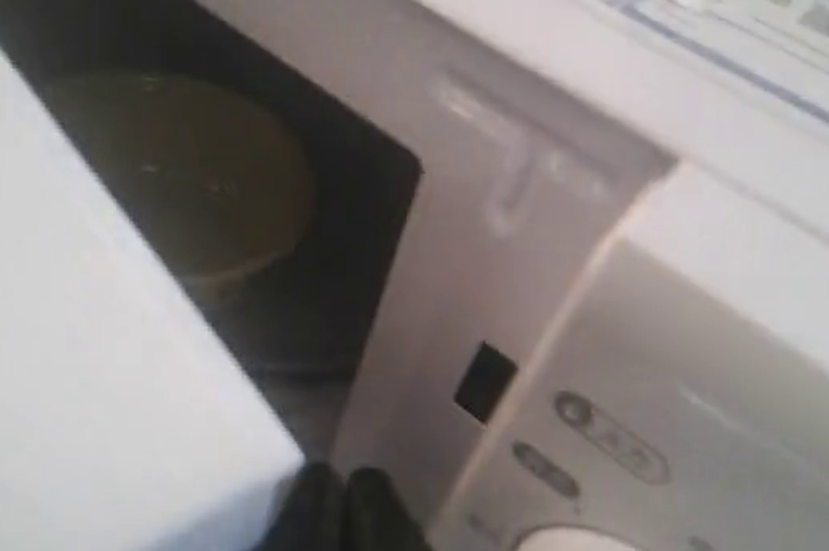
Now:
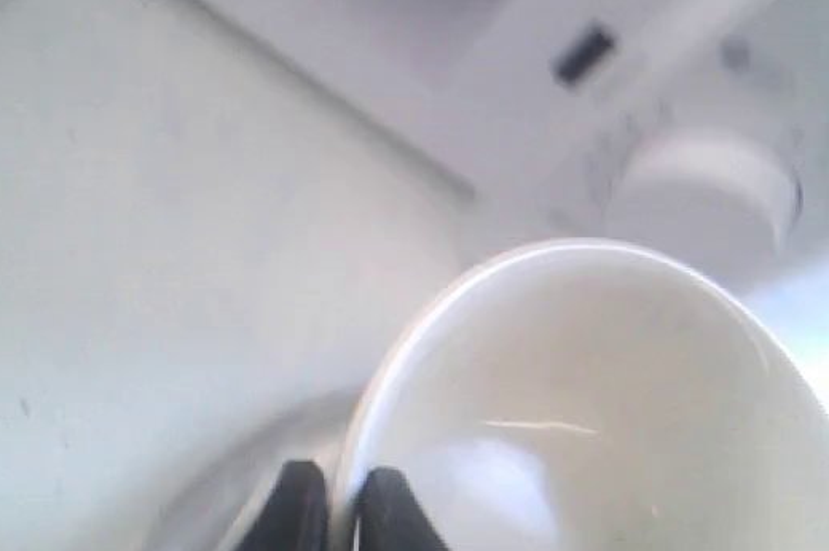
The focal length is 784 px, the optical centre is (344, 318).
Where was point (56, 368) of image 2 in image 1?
out of view
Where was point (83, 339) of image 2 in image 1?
out of view
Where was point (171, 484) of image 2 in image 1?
out of view
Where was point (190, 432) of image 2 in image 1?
out of view
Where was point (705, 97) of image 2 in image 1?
out of view
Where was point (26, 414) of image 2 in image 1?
out of view
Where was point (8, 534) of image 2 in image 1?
out of view
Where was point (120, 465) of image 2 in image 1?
out of view
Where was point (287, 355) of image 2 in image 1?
out of view
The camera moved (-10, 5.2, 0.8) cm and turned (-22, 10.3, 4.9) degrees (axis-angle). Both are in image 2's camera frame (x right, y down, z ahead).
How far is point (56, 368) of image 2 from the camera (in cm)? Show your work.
Match in image 1: out of view, so can't triangulate
Depth by eye ~ 25.1 cm
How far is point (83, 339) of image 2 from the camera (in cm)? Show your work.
Match in image 1: out of view, so can't triangulate
Depth by eye ~ 25.8 cm
